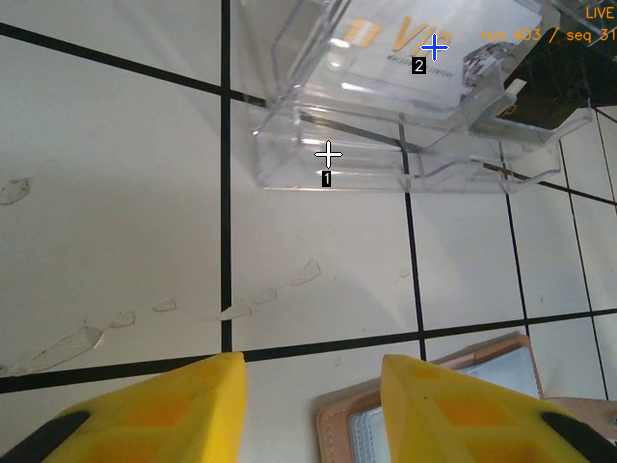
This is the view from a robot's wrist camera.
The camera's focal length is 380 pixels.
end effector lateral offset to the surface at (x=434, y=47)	right by 1.8 inches
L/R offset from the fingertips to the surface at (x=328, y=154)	right by 0.3 inches
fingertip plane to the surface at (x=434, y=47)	3.6 inches
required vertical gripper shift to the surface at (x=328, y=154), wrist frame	up by 1.1 inches
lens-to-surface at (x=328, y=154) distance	6.8 inches
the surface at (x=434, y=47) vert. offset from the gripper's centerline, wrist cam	up by 2.8 inches
